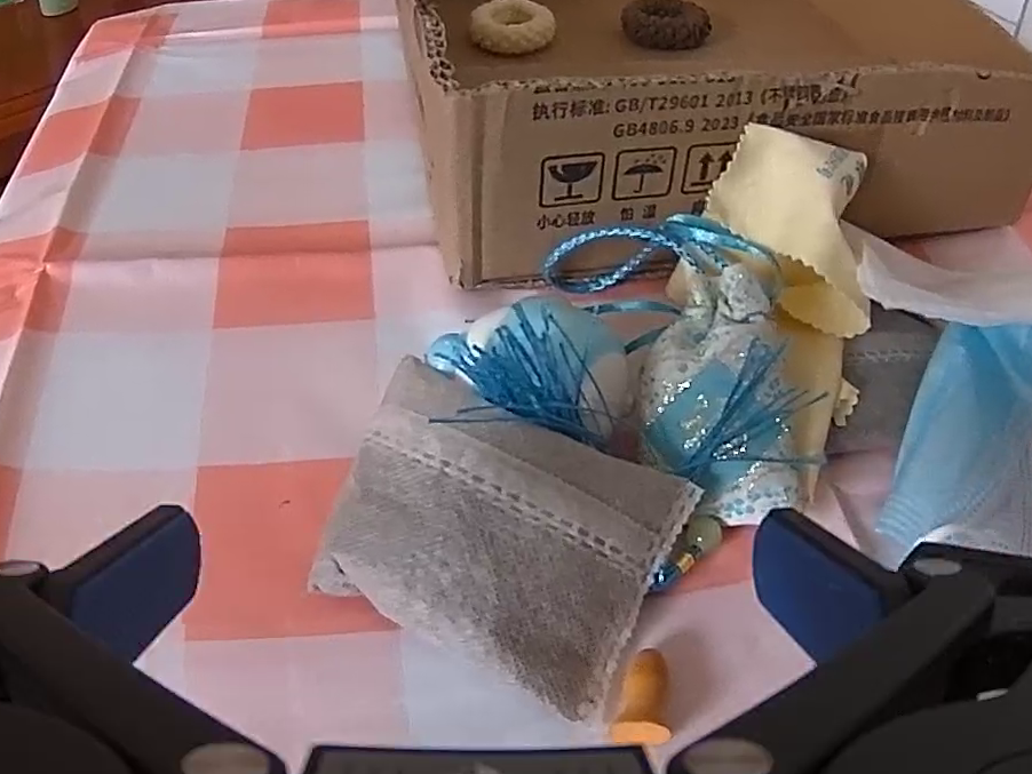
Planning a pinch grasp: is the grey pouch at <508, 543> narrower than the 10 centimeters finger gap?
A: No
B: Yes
B
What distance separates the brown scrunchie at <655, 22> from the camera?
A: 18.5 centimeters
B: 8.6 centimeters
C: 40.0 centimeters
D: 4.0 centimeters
C
